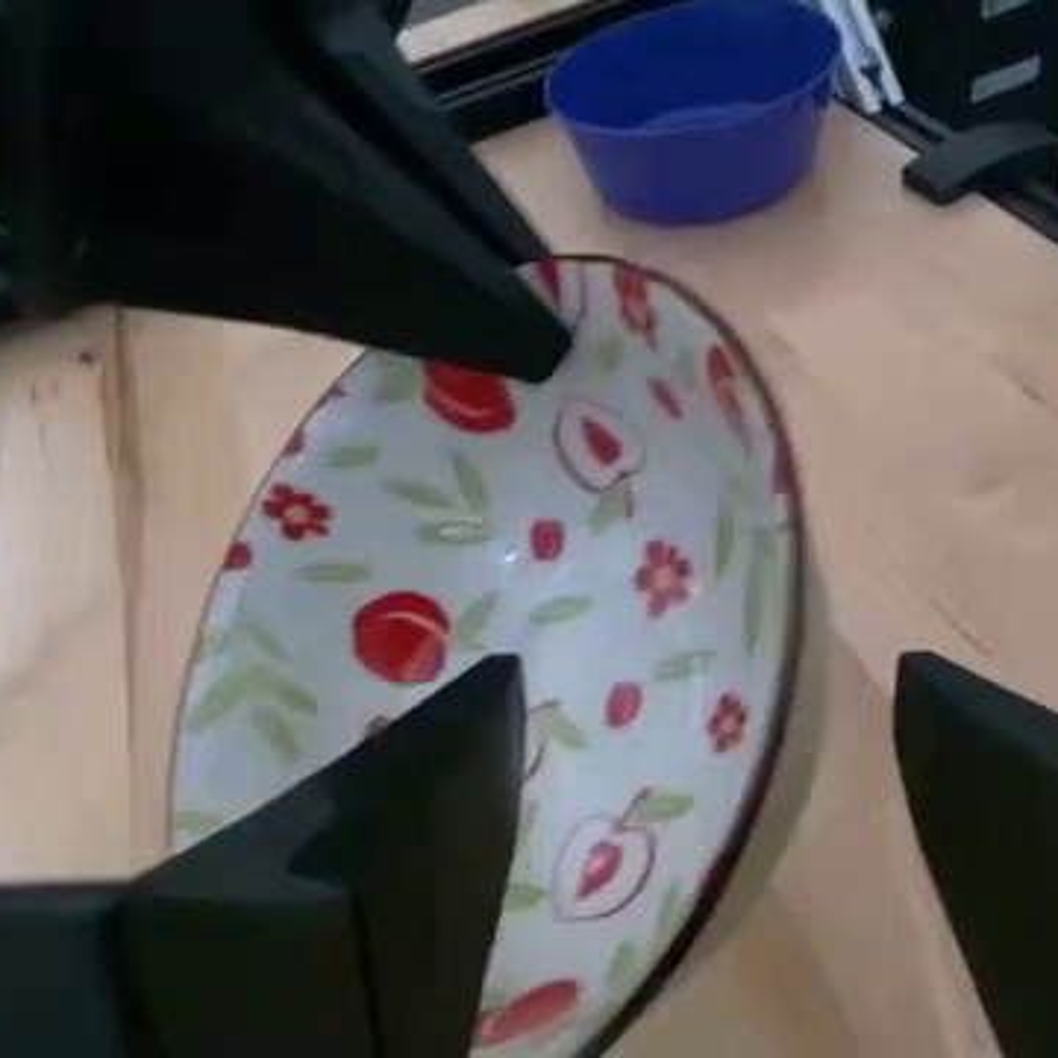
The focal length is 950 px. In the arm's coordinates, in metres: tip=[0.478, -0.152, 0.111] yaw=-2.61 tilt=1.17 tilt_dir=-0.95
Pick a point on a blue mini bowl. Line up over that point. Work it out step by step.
Blue mini bowl: pixel (692, 92)
Where the gripper would land: (795, 1040)
Offset right in the picture ≈ 0.004 m
Offset up in the picture ≈ 0.385 m
Picture right, in the arm's axes = (cos(yaw), sin(yaw)) = (cos(-2.61), sin(-2.61)) = (-0.862, -0.507)
Picture up, in the arm's axes = (-sin(yaw), cos(yaw)) = (0.507, -0.862)
Move = offset right * picture right + offset up * picture up = 0.004 * (-0.862, -0.507) + 0.385 * (0.507, -0.862) = (0.192, -0.334) m
New position = tip + move = (0.478, -0.152) + (0.192, -0.334) = (0.670, -0.486) m
Length of the move = sqrt(0.192^2 + (-0.334)^2) = 0.385 m
Lined up before the move (within 0.02 m)? 0.385 >= 0.02, so no
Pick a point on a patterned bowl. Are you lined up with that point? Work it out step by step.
Patterned bowl: pixel (553, 524)
Where the gripper would land: (795, 1040)
Offset right in the picture ≈ -0.027 m
Offset up in the picture ≈ 0.054 m
Picture right, in the arm's axes = (cos(yaw), sin(yaw)) = (cos(-2.61), sin(-2.61)) = (-0.862, -0.507)
Picture up, in the arm's axes = (-sin(yaw), cos(yaw)) = (0.507, -0.862)
Move = offset right * picture right + offset up * picture up = -0.027 * (-0.862, -0.507) + 0.054 * (0.507, -0.862) = (0.051, -0.033) m
New position = tip + move = (0.478, -0.152) + (0.051, -0.033) = (0.529, -0.185) m
Length of the move = sqrt(0.051^2 + (-0.033)^2) = 0.061 m
Lined up (within 0.02 m)? 0.061 >= 0.02, so no
